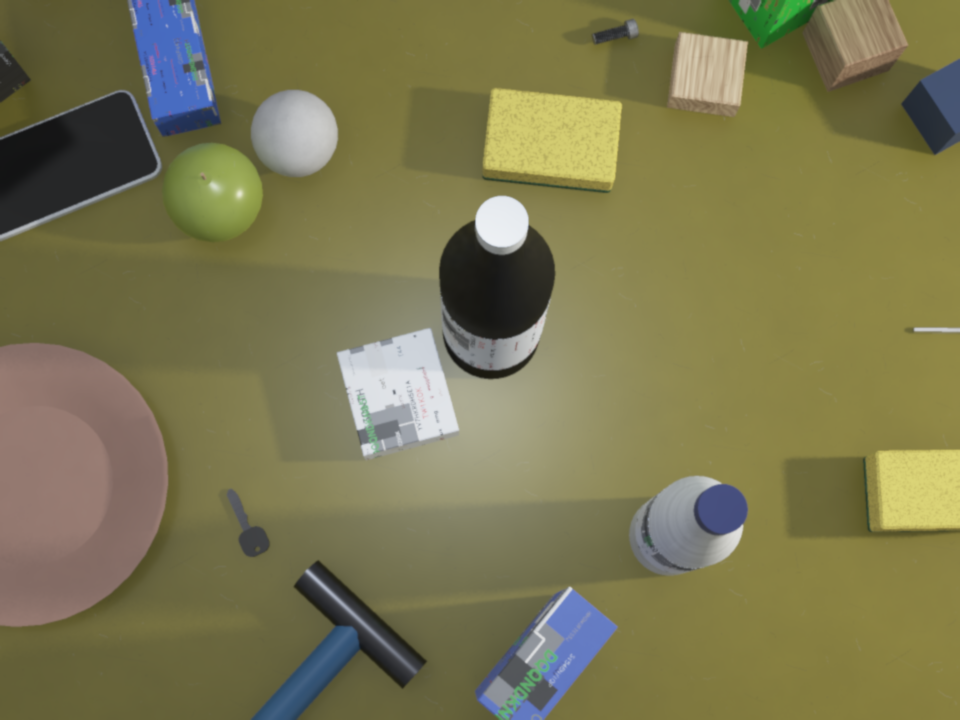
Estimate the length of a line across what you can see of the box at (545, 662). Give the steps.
Actual size ~ 4.5 cm
Opposite edges: (517, 639), (571, 683)
Apparent size = sqrt((571 - 517)**2 + (683 - 639)**2) = 70 px
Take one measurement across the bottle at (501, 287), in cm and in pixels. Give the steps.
Actual size ~ 7.2 cm
Opposite edges: (440, 287), (552, 287)
Apparent size = 552 - 440 = 112 px
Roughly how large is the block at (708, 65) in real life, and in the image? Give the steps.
Actual size ~ 6.0 cm
Opposite edges: (702, 112), (712, 37)
Apparent size = sqrt((712 - 702)**2 + (112 - 37)**2) = 76 px
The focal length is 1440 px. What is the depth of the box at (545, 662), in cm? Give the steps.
Depth = focal length * actual size / apparent size = 1440 * 4.5 / 70 = 92.6 cm
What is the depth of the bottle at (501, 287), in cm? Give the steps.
Depth = focal length * actual size / apparent size = 1440 * 7.2 / 112 = 92.6 cm
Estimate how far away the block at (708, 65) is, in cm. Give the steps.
Depth = focal length * actual size / apparent size = 1440 * 6.0 / 76 = 113.7 cm
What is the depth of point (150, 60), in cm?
111.5
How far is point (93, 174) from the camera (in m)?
1.13
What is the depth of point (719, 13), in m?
1.17
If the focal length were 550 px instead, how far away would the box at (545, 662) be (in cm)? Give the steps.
Depth = focal length * actual size / apparent size = 550 * 4.5 / 70 = 35.4 cm
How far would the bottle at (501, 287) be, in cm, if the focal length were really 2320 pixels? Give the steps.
Depth = focal length * actual size / apparent size = 2320 * 7.2 / 112 = 149.1 cm
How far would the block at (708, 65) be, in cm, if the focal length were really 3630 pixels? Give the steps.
Depth = focal length * actual size / apparent size = 3630 * 6.0 / 76 = 286.6 cm
